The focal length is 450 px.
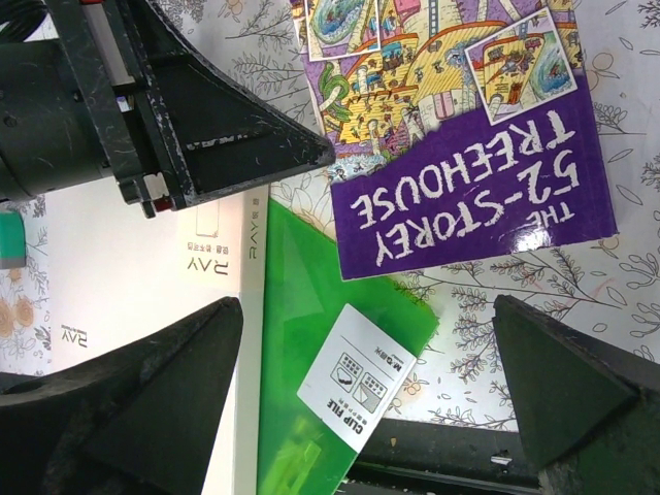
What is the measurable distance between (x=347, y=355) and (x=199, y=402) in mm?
151

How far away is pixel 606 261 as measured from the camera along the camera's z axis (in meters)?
0.199

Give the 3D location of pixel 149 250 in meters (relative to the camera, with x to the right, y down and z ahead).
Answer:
(-0.127, 0.002, 0.326)

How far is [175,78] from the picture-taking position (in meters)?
0.200

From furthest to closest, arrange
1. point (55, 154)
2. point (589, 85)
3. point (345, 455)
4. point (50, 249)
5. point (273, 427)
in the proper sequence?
point (50, 249)
point (273, 427)
point (345, 455)
point (589, 85)
point (55, 154)

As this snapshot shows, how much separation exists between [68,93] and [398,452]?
25.9cm

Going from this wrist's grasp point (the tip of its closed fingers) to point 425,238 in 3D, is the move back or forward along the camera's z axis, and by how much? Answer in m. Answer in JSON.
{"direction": "forward", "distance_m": 0.067}

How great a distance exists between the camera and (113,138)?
0.169 metres

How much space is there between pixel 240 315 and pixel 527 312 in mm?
92

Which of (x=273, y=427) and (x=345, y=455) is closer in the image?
(x=345, y=455)

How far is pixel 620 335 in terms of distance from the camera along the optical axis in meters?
0.199

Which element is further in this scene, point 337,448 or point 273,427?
point 273,427

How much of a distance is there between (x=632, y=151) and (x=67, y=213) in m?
0.413

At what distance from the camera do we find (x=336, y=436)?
26.4cm

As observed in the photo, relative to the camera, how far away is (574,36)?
181mm

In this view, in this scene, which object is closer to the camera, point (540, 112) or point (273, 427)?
point (540, 112)

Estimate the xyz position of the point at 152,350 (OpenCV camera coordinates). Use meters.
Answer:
(-0.039, 0.022, 0.100)

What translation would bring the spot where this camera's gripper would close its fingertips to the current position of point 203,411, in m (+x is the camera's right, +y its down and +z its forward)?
(-0.045, 0.023, -0.029)

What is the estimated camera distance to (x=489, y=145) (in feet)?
0.657

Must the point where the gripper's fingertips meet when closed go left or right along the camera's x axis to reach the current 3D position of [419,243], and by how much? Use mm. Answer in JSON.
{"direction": "right", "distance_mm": 32}

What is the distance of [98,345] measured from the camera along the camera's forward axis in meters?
0.370

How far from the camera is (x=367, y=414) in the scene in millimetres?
250

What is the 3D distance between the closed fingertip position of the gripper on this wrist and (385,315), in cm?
10.2

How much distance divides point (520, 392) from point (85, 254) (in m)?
0.367

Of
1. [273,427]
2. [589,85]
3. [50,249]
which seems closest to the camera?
[589,85]

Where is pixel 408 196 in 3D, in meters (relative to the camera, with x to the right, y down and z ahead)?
(0.039, -0.025, 0.219)

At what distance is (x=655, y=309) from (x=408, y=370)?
122mm
